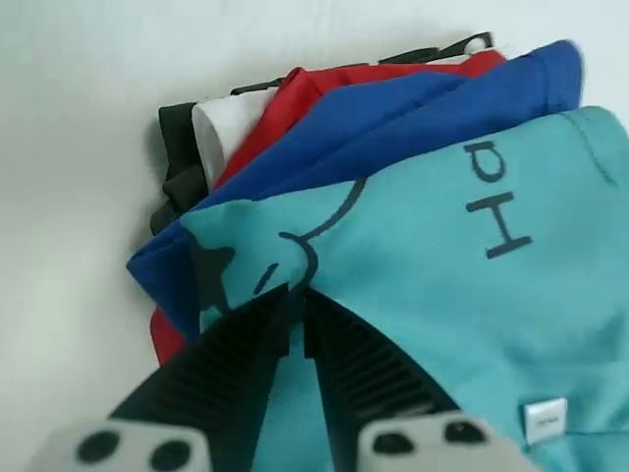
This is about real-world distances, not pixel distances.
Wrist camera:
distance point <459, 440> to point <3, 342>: 19.2 centimetres
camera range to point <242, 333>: 10.8 centimetres
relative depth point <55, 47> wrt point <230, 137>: 2.6 centimetres
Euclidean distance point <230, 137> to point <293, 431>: 10.2 centimetres
